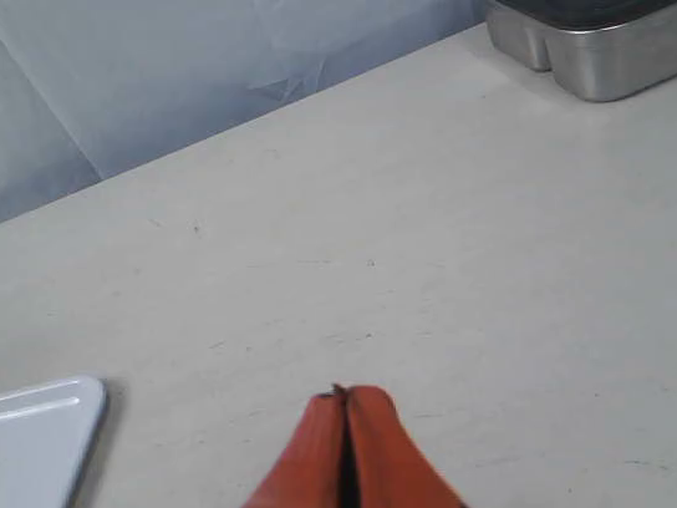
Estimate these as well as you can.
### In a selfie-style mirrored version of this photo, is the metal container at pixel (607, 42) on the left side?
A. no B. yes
B

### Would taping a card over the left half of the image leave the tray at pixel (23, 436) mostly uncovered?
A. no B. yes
A

